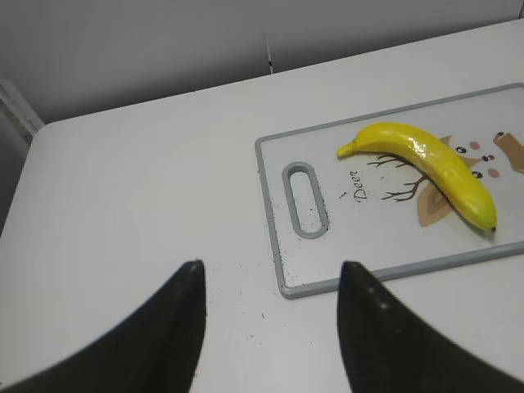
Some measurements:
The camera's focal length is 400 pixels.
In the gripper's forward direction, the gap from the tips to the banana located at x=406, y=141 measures 13.6 in.
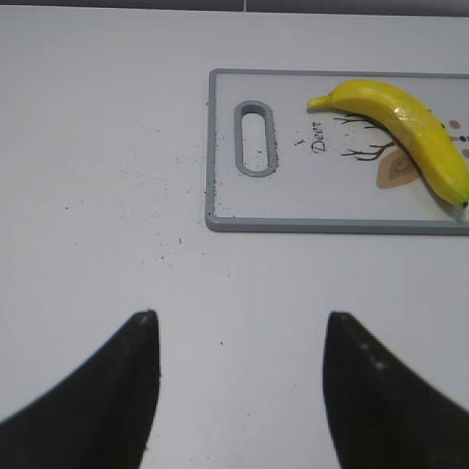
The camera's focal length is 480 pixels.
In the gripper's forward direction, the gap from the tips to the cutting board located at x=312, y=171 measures 13.6 in.
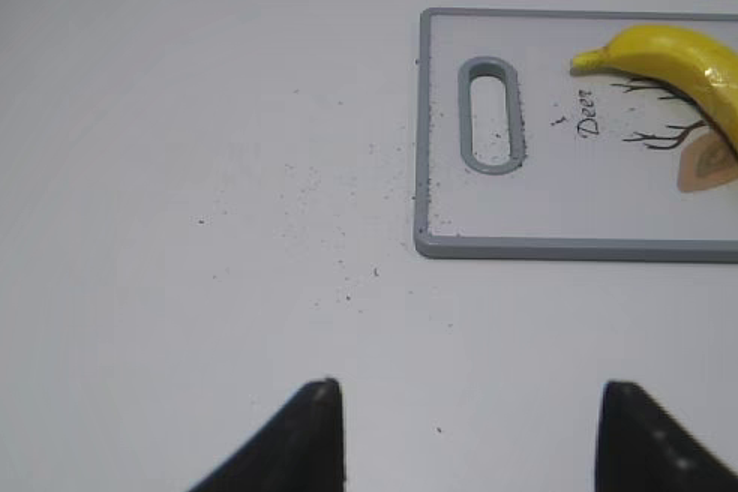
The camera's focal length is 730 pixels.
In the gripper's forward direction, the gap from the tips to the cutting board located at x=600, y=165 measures 13.5 in.
